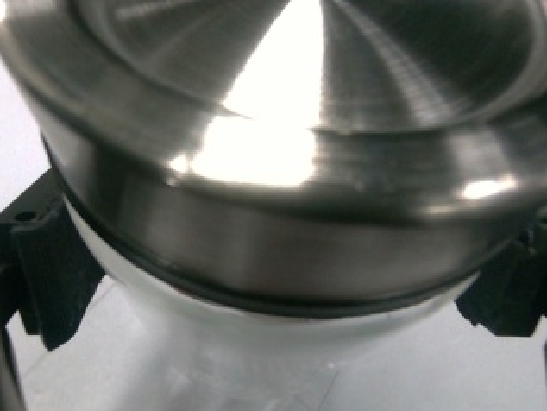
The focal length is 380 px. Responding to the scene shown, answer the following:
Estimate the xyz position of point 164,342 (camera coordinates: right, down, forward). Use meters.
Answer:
(-0.040, 0.050, 0.133)

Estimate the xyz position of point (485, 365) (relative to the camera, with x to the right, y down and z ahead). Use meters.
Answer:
(0.082, 0.062, 0.153)

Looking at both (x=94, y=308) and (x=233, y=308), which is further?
(x=94, y=308)

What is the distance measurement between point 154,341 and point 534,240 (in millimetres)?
122

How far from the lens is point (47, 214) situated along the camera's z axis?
7.0 cm

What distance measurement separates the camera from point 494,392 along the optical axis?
14.7 centimetres

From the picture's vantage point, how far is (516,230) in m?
0.076

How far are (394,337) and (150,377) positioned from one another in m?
0.095

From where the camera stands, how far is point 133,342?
5.42 inches

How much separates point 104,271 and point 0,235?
2.8 centimetres

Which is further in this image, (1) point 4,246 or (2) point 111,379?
(2) point 111,379

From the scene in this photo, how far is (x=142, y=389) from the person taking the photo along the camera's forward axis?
130 millimetres

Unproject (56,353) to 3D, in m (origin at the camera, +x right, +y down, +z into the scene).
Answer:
(-0.081, 0.055, 0.132)

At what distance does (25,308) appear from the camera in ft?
0.238

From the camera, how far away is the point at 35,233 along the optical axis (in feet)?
0.217

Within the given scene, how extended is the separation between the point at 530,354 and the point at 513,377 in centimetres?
1.3

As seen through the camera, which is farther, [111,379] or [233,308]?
[111,379]

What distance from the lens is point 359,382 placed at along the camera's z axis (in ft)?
0.465

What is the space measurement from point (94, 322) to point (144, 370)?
1.11 inches

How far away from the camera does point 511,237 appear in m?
0.077
